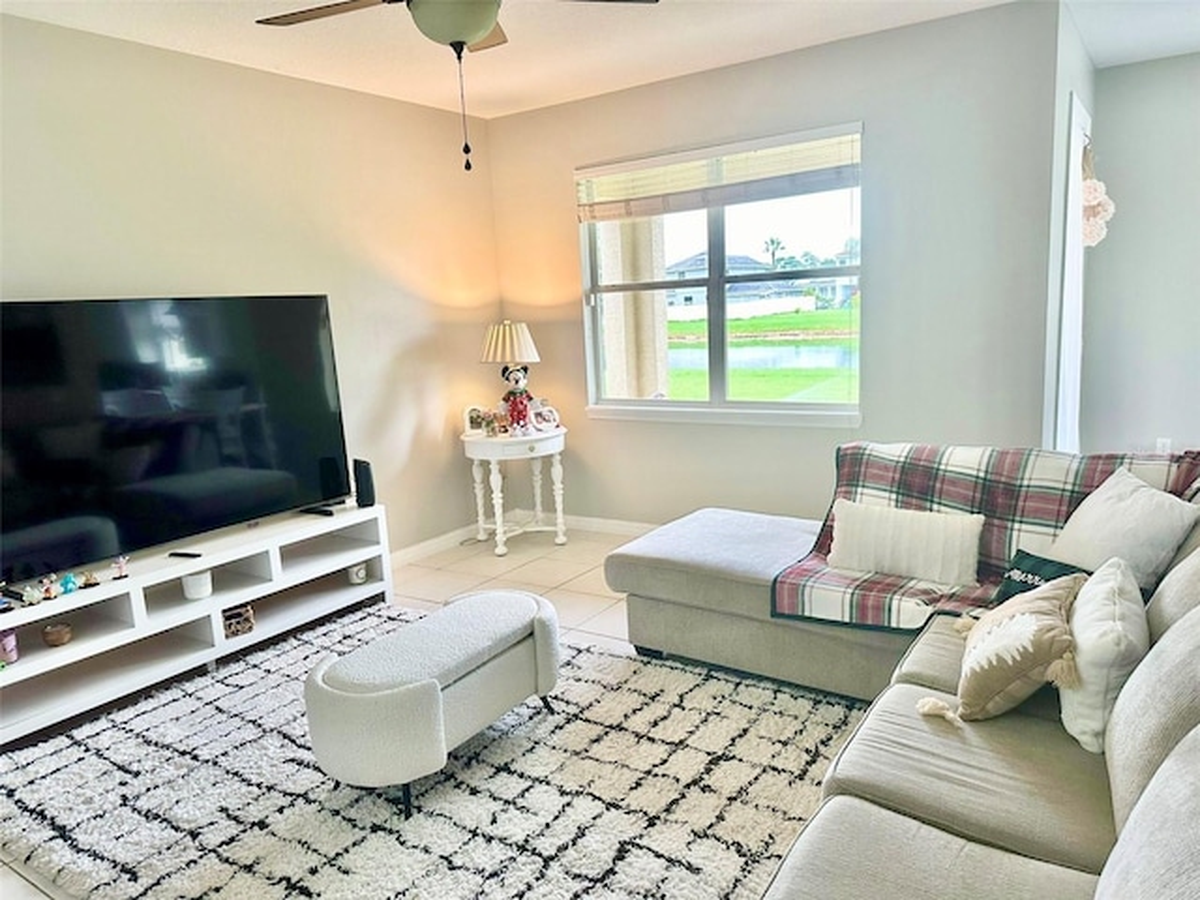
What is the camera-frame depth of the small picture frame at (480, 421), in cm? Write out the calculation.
Edges: (464, 420), (501, 420)
Real span across the line of sight ~ 22.4 cm
Span in pixels = 501 - 464 = 37 px
Focal length ~ 780 px
Depth = focal length * real span / span in pixels = 780 * 22.4 / 37 = 472.2 cm
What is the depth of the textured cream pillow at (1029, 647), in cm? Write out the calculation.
Edges: (1084, 574), (962, 720)
Real span across the line of sight ~ 42.3 cm
Span in pixels = sqrt((1084 - 962)**2 + (720 - 574)**2) = 190 px
Depth = focal length * real span / span in pixels = 780 * 42.3 / 190 = 173.7 cm
